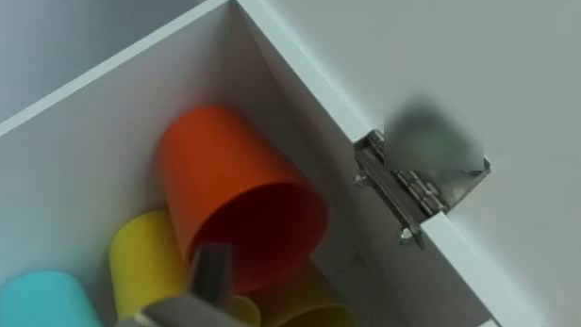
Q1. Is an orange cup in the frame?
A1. yes

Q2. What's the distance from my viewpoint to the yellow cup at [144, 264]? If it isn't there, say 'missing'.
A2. 0.381 m

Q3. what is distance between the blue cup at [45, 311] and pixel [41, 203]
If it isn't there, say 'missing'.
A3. 0.061 m

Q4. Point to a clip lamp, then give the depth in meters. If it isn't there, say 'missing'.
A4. missing

